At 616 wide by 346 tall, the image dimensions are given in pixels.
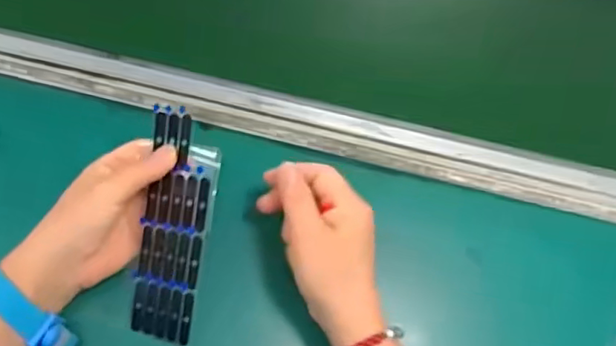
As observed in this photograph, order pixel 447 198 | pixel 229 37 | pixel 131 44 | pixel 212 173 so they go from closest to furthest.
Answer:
pixel 212 173
pixel 447 198
pixel 131 44
pixel 229 37

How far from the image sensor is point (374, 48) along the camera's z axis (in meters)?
0.93

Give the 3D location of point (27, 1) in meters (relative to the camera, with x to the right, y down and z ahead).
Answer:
(-0.361, -0.224, 0.722)

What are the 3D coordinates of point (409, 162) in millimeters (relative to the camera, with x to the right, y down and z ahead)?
(74, -7, 497)

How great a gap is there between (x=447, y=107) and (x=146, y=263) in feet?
2.12

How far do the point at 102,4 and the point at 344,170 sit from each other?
451mm

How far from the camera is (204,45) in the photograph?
2.794 feet

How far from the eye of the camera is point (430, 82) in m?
0.94

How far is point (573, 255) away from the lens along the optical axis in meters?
0.49

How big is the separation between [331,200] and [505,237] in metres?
0.16

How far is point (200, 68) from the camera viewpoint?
85.8 centimetres

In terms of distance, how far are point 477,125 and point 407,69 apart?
0.419 feet

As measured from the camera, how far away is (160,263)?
40.0cm

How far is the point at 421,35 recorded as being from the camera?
924mm

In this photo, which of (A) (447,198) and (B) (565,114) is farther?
(B) (565,114)

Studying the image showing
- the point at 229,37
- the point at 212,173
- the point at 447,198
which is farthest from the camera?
the point at 229,37

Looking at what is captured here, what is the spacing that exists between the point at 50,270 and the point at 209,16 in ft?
1.86

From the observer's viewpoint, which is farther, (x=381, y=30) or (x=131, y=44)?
(x=381, y=30)

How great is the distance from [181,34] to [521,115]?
0.48 meters

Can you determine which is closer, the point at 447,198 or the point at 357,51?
the point at 447,198

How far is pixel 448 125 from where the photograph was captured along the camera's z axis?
95.4 centimetres

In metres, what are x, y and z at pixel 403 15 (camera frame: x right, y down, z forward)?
(0.125, -0.222, 0.915)

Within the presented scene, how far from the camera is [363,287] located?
1.289ft
